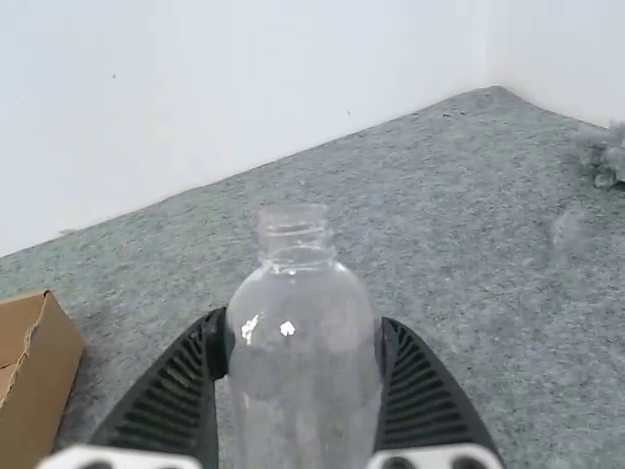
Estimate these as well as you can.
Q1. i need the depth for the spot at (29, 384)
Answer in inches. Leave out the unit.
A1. 9.1

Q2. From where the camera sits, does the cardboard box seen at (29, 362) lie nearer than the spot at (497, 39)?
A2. Yes

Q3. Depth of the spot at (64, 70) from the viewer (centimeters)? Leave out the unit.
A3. 37.8

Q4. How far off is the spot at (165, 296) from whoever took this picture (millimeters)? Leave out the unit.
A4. 336

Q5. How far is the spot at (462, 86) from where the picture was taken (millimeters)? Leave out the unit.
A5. 533

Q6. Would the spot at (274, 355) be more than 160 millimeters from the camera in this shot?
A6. No

